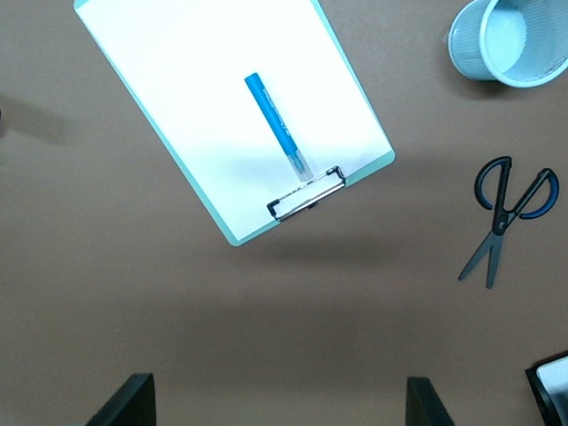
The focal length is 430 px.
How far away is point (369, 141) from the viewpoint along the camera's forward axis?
47.9cm

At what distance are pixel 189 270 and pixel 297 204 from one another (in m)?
0.16

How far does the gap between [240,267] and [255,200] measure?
0.09m

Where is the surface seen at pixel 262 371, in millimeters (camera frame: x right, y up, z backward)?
(-28, -215, -575)

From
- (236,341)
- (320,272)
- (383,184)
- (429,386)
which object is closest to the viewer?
(429,386)

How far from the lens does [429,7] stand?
439mm

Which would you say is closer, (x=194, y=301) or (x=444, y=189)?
(x=444, y=189)

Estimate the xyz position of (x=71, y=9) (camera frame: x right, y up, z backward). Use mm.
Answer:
(-219, 211, -466)

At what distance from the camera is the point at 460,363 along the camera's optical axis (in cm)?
55.2

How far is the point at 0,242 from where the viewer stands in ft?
1.79

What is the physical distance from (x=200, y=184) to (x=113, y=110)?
0.406 feet

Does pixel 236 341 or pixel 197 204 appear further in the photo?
pixel 236 341

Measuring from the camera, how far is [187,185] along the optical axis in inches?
20.06

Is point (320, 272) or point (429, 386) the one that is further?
point (320, 272)

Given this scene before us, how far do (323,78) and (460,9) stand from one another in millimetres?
155

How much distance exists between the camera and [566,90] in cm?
44.9

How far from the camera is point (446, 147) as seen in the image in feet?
1.56

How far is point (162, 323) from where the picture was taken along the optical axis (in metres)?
0.56

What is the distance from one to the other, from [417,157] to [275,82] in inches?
7.07

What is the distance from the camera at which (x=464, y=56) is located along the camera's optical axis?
40.9cm

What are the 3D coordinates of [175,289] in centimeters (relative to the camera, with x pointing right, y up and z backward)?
(-13.7, -9.7, -54.9)

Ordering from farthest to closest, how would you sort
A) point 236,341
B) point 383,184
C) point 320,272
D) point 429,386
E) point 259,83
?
1. point 236,341
2. point 320,272
3. point 383,184
4. point 259,83
5. point 429,386

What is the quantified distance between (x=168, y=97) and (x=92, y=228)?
0.19 metres
